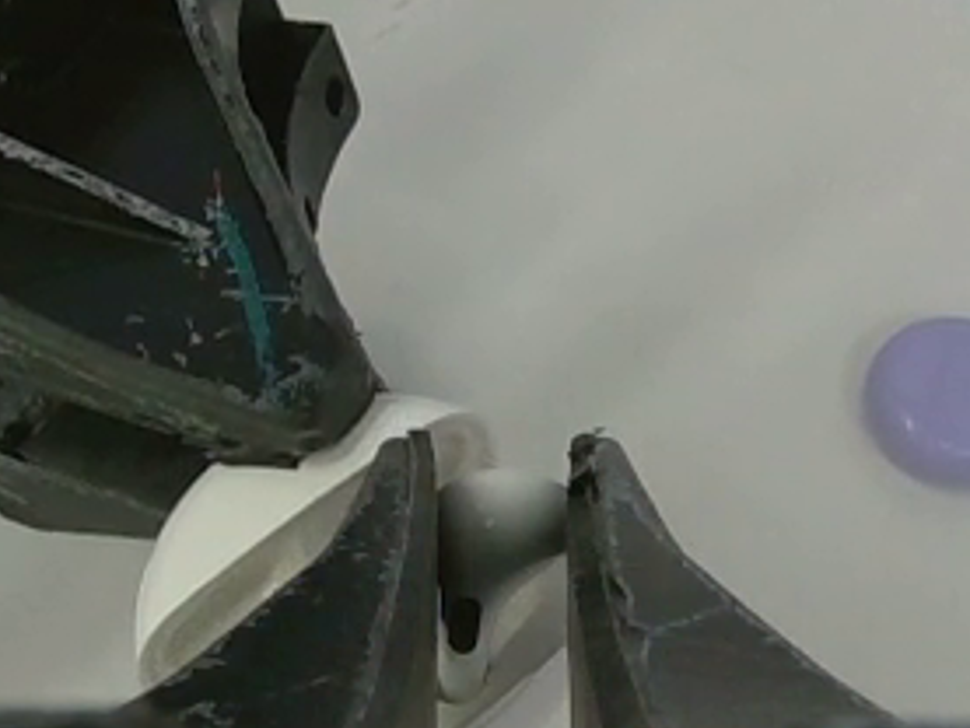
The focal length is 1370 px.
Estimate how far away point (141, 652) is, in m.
0.142
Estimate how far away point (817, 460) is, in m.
0.385
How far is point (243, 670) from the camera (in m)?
0.084
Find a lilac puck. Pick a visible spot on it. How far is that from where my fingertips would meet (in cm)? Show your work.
Where the fingertips would meet: pixel (511, 463), depth ~ 14.9 cm
Lilac puck: pixel (954, 390), depth ~ 37.2 cm
Forward = object depth - fingertip depth = 37.2 - 14.9 = 22.3 cm
Right of the fingertips ~ 11.8 cm
Down from the fingertips ~ 0.5 cm
Distance = sqrt(forward**2 + right**2 + down**2) = sqrt(22.3**2 + 11.8**2 + 0.5**2) = 25.2 cm
